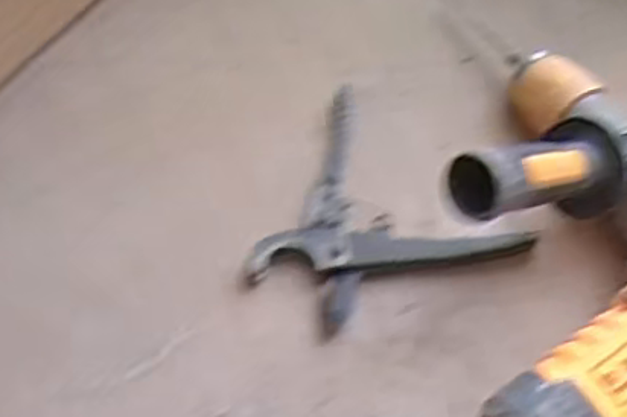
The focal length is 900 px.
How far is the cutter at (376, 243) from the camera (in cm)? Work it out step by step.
Opposite edges: (338, 88), (534, 243)
Real size across the view ≈ 17.3 cm
Size in pixels = √((534 − 338)² + (243 − 88)²) = 250 px
Depth = focal length × real size ÷ size in pixels = 900 × 17.3 ÷ 250 = 62.3 cm
